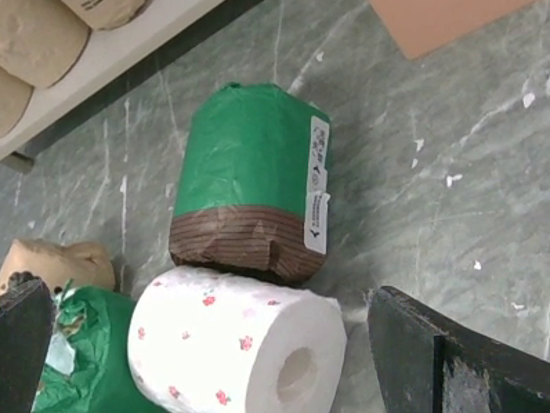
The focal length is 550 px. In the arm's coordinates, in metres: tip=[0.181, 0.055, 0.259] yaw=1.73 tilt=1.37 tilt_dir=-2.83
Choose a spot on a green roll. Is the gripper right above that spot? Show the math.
Green roll: at (252, 192)
Going straight down, the gripper lands at: (479, 395)
Gap right in the image ≈ -0.097 m
Gap up in the image ≈ 0.131 m
Image right, in the arm's axes = (cos(yaw), sin(yaw)) = (cos(1.73), sin(1.73)) = (-0.159, 0.987)
Image up, in the arm's axes = (-sin(yaw), cos(yaw)) = (-0.987, -0.159)
Move = gap right · image right + gap up · image up = -0.097 · (-0.159, 0.987) + 0.131 · (-0.987, -0.159) = (-0.114, -0.117) m
Goal = tip + move = (0.181, 0.055) + (-0.114, -0.117) = (0.067, -0.062) m
Length of the move = √((-0.114)² + (-0.117)²) = 0.163 m
Lined up (within 0.02 m)? 0.163 ≥ 0.02, so no
